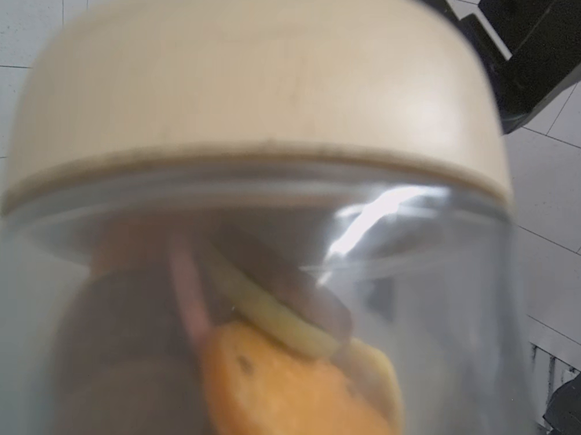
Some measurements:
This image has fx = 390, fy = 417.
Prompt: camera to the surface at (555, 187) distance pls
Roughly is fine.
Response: About 65 cm

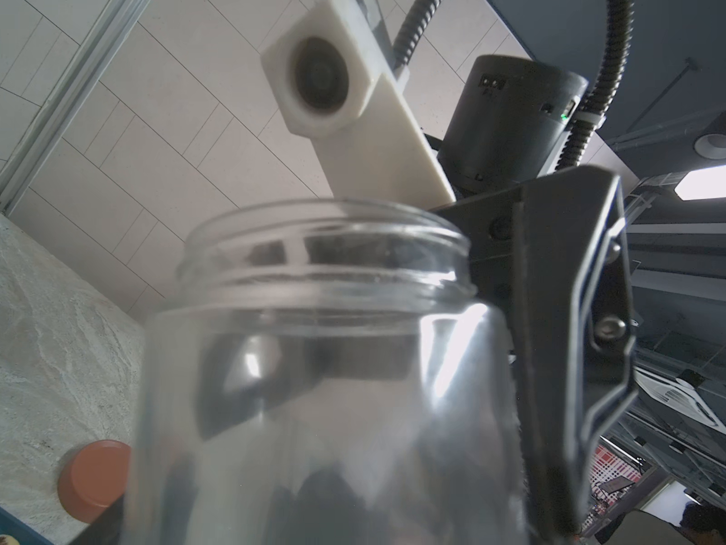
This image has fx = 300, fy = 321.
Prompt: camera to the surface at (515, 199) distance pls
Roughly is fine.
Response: About 9 cm

